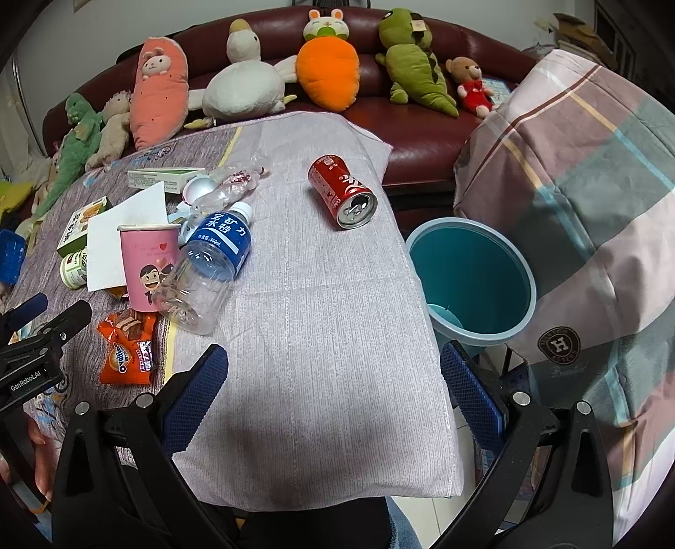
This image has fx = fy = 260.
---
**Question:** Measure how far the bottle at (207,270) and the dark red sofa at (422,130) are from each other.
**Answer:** 700 mm

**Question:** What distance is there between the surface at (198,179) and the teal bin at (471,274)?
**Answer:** 529 mm

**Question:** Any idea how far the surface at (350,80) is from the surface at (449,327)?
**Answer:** 882 mm

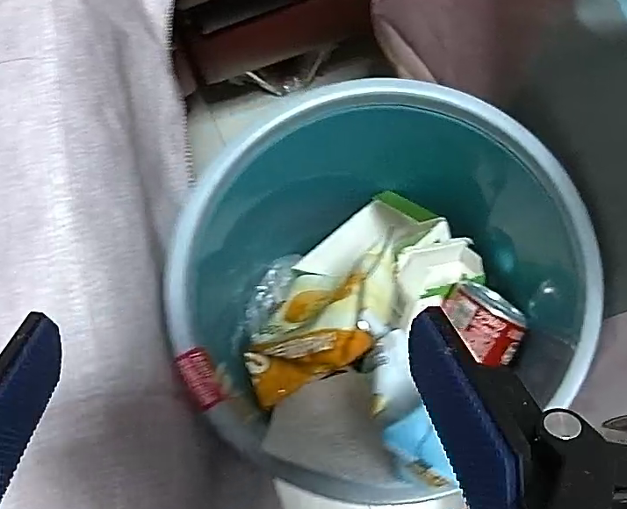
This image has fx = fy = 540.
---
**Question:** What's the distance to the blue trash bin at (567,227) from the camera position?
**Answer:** 279 mm

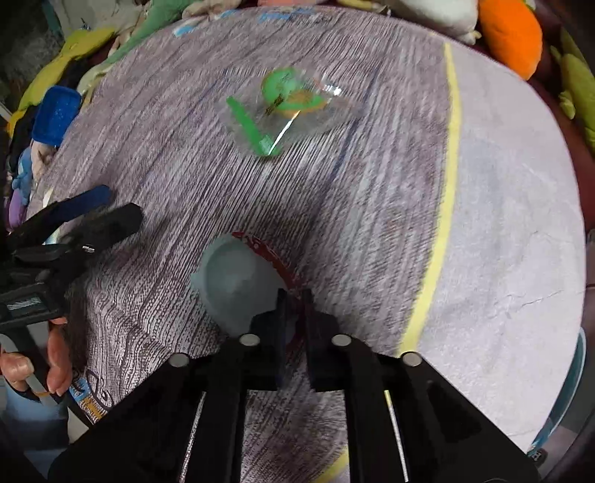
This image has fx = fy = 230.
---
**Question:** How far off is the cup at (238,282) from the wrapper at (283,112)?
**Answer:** 110 mm

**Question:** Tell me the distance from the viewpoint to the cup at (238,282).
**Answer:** 123 mm

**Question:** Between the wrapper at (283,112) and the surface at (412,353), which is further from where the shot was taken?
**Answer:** The wrapper at (283,112)

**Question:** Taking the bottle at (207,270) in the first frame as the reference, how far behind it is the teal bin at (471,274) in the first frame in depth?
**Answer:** 220 mm

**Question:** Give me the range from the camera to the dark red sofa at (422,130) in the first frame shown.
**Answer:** 653 mm

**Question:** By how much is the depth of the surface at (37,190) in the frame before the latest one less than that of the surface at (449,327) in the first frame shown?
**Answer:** 71 mm

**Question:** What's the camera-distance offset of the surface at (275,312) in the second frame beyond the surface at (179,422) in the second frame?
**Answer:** 139 mm

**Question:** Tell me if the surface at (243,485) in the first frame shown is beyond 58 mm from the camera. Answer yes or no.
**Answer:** Yes

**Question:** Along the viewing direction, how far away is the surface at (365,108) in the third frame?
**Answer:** 162 mm

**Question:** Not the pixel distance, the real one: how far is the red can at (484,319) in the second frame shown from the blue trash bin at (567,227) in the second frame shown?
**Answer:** 74 mm

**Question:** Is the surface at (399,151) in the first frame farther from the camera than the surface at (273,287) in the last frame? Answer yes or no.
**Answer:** Yes

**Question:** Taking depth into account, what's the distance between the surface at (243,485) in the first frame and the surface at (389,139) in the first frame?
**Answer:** 755 mm

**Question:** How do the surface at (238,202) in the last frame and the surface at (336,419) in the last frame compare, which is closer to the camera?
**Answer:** The surface at (336,419) in the last frame

